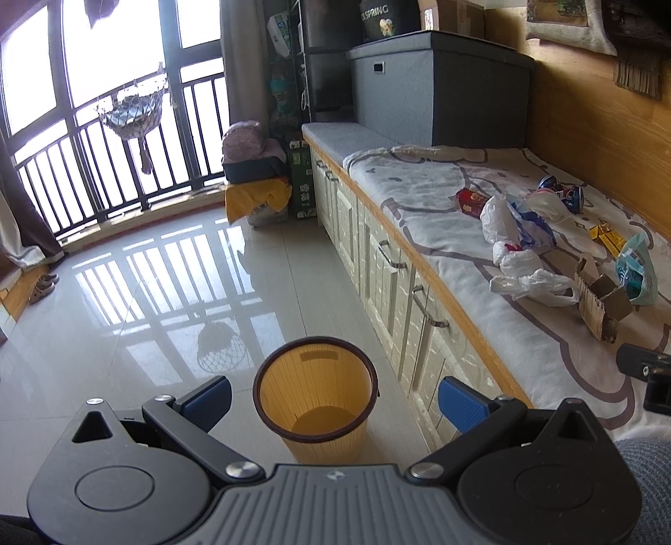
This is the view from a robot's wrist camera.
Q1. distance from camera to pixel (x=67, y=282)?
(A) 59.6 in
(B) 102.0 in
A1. A

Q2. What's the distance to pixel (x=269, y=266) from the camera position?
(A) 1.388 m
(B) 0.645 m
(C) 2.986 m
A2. A

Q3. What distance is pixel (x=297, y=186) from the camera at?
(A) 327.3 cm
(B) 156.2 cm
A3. B

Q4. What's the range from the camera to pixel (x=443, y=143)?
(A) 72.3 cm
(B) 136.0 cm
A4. A

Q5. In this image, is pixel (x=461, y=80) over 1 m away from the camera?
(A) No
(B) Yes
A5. A

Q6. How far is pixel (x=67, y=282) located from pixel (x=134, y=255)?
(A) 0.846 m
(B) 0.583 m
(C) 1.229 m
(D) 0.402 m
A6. B

